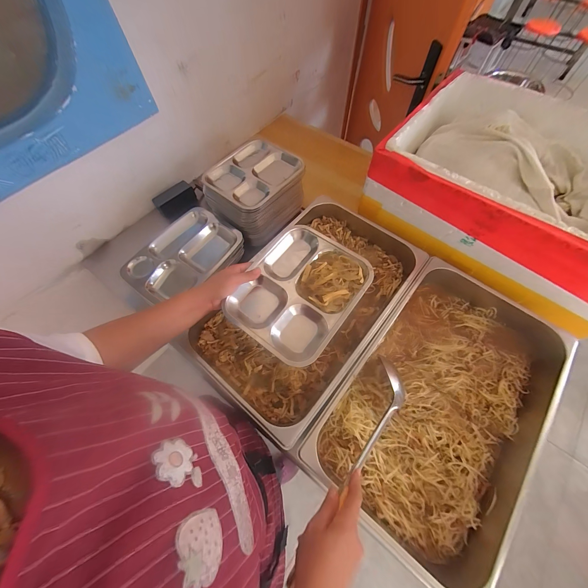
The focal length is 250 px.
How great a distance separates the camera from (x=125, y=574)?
14.4 centimetres

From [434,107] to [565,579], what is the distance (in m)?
1.54

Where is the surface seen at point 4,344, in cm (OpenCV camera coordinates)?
(-22.3, 3.9, 19.3)

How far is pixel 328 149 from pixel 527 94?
1.924 feet

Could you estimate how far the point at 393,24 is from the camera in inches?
40.28

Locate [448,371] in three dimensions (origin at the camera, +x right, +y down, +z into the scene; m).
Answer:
(0.333, 0.167, 0.539)

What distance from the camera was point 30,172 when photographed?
0.57 metres

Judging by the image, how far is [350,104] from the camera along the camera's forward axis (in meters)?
1.44

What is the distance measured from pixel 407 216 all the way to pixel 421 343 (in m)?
0.31

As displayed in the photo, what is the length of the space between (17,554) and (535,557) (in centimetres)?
146.2

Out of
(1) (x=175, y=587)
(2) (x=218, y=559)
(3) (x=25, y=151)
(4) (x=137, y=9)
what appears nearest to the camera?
(1) (x=175, y=587)

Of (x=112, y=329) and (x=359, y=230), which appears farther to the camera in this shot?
(x=359, y=230)

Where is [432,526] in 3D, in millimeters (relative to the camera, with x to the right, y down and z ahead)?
(235, 393, 424)

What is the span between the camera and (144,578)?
14.8 centimetres

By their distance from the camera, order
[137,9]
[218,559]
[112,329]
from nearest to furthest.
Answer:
[218,559] < [112,329] < [137,9]

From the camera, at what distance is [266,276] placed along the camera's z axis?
0.48m

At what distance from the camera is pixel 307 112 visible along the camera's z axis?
132.9 cm

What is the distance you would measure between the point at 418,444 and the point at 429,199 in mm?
496

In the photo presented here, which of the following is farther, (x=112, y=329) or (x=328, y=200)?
(x=328, y=200)

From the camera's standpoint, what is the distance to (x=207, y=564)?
173mm

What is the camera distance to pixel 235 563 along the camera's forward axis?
19.0cm

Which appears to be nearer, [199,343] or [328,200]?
[199,343]

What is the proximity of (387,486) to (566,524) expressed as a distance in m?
1.16
